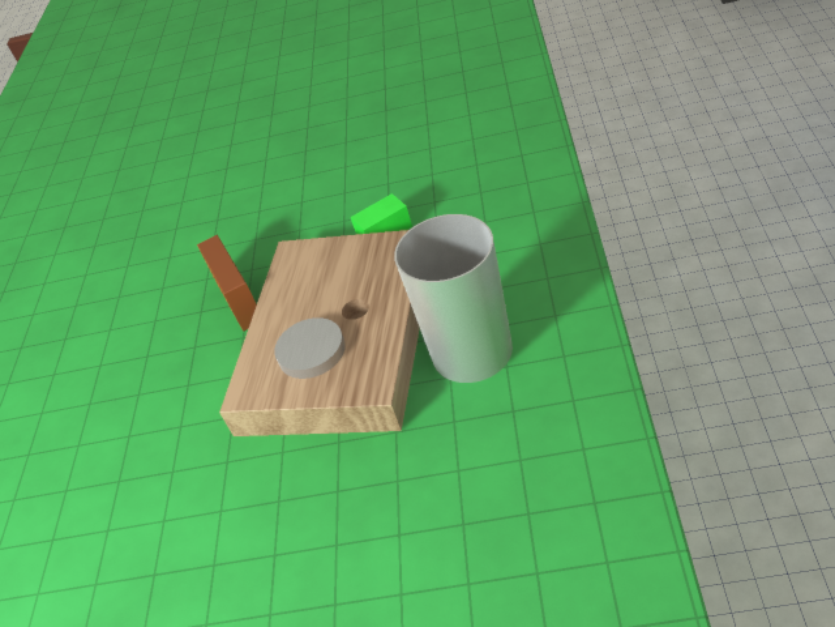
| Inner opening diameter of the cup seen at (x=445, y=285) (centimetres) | 7cm |
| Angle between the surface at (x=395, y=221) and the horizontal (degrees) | 89° |
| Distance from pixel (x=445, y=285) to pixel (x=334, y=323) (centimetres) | 13cm |
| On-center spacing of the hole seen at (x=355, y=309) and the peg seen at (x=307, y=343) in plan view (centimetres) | 5cm |
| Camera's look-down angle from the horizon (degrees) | 43° |
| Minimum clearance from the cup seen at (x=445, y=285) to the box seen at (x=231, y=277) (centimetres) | 16cm |
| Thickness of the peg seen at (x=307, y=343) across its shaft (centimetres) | 5cm |
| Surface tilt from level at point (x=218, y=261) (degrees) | 0° |
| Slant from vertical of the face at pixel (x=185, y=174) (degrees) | 90° |
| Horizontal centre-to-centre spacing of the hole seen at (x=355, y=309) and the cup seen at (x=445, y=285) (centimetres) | 9cm |
